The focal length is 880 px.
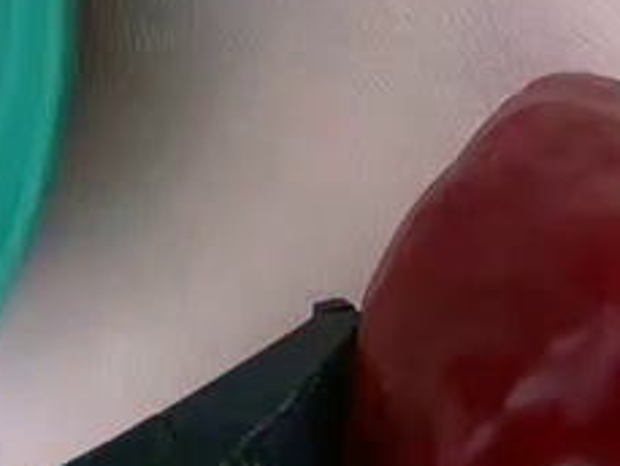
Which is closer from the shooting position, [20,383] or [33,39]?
[33,39]

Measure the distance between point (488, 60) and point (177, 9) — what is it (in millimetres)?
62

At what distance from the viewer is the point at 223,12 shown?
0.18m

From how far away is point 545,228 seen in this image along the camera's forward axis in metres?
0.08

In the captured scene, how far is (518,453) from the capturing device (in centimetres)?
7.3

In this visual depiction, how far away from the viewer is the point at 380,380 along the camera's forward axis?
0.286 feet

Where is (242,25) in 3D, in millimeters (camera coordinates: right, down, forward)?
(-12, -41, 179)

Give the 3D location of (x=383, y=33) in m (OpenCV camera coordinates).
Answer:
(0.015, -0.039, 0.173)

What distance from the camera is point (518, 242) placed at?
8.2cm

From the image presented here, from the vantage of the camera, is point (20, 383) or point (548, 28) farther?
point (20, 383)

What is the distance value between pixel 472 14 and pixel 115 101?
76 mm

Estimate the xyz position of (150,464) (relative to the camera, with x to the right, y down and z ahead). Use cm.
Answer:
(-1.1, 1.7, 7.1)

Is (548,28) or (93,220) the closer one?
(548,28)

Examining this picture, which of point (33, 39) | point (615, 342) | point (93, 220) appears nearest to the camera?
point (615, 342)

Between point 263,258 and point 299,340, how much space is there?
0.339 feet

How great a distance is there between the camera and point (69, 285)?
0.21 metres

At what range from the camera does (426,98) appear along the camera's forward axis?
17.5 cm

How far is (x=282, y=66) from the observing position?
0.18 meters

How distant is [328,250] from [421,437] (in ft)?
0.38

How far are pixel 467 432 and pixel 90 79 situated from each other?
138mm

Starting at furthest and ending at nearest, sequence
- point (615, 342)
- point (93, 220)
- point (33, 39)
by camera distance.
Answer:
point (93, 220), point (33, 39), point (615, 342)

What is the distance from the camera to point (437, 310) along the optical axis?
8.4cm

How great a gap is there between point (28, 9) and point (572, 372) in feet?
0.40
